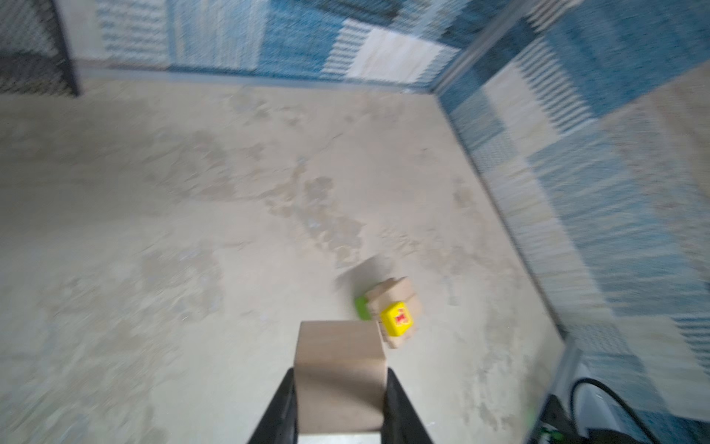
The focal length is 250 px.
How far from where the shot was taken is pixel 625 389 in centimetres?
59.5

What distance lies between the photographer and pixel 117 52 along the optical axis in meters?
0.323

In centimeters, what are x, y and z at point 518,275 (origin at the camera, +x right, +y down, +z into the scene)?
(44.4, 14.5, 62.1)

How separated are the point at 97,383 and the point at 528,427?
25.55 inches

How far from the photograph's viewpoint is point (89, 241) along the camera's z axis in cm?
24.5

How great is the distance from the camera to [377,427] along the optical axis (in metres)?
0.082

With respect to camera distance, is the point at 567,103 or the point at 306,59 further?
the point at 567,103

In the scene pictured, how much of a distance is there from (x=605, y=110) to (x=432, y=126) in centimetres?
34.0

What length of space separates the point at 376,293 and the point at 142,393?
0.258 metres

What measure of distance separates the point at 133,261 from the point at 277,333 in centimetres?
17.0

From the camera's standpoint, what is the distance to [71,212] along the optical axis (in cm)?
24.6

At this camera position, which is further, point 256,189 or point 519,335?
point 519,335

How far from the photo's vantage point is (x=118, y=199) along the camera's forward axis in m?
0.268

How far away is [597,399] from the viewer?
596 mm

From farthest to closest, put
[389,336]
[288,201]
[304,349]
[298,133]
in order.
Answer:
[298,133] → [288,201] → [389,336] → [304,349]

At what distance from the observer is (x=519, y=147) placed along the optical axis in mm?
647

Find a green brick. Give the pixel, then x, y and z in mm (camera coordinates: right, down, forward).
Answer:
[361,308], at (29, 125, 353)

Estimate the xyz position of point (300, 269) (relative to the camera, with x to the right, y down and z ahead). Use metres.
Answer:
(-0.056, 0.071, 0.342)
